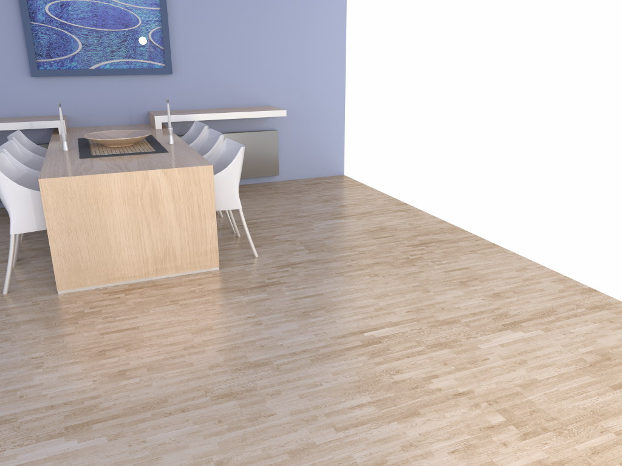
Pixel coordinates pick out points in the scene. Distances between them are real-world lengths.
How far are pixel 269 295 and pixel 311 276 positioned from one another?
15.3 inches

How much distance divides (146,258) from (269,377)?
4.61 feet

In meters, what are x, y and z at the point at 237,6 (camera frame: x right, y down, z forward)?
(-0.74, -2.28, 5.42)

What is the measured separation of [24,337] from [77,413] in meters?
0.81

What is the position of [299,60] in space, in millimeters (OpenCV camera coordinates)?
(-122, -1862, 5825)

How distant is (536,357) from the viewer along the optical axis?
259 cm

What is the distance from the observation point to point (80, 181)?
3150 mm

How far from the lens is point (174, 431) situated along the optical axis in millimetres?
2095

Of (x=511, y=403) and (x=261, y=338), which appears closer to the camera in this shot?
(x=511, y=403)

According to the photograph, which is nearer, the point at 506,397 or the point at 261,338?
the point at 506,397

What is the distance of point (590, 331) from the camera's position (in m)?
2.82

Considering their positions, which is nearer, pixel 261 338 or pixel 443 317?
pixel 261 338

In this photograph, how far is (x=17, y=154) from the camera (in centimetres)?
401

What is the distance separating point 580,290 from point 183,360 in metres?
2.39

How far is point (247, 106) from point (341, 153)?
4.15 feet

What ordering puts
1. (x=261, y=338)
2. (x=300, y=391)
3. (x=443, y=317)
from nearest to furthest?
(x=300, y=391)
(x=261, y=338)
(x=443, y=317)

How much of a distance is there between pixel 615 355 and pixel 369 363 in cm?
119

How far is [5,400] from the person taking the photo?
2.29 m

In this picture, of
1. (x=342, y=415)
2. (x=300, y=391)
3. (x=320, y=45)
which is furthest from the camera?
(x=320, y=45)

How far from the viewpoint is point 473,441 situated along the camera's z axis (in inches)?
80.0

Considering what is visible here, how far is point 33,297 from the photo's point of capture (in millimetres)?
3254

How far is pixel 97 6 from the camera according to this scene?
16.1ft

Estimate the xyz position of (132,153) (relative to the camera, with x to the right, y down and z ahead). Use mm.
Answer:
(-1264, -566, 3819)
